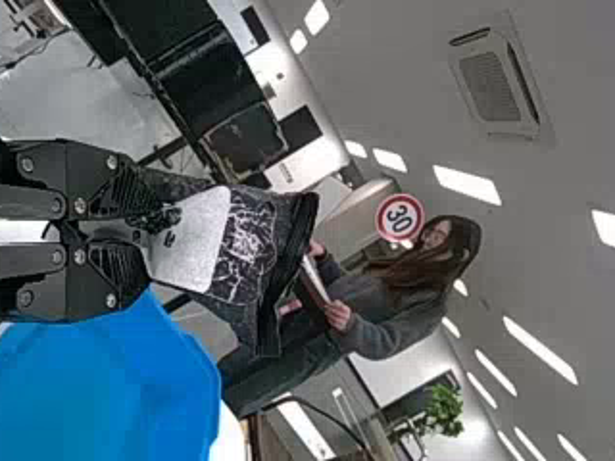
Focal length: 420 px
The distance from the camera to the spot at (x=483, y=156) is 384.4 cm.
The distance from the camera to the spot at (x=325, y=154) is 790.1 cm.
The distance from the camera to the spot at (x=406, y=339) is 141.7 cm.
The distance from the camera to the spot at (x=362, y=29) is 464.6 cm.
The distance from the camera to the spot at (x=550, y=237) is 357.1 cm.
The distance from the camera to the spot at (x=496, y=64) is 298.4 cm.
